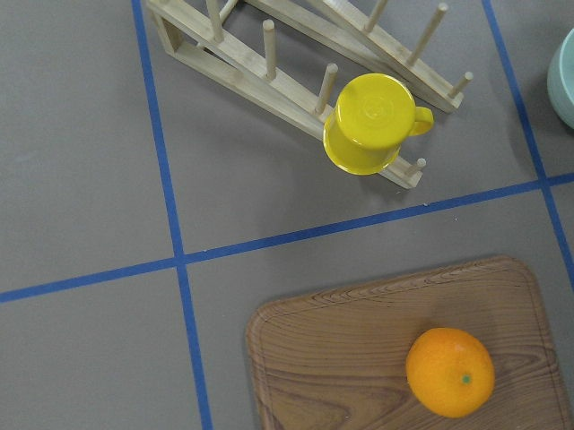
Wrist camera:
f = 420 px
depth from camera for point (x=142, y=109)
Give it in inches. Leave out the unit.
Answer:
17.8
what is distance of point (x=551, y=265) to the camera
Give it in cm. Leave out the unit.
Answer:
43.9
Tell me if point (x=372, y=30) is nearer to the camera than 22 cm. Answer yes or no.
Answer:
No
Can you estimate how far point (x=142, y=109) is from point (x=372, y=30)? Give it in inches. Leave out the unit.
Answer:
10.1
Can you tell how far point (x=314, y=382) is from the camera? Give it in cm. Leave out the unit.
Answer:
40.1
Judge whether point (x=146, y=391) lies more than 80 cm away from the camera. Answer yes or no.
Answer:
No
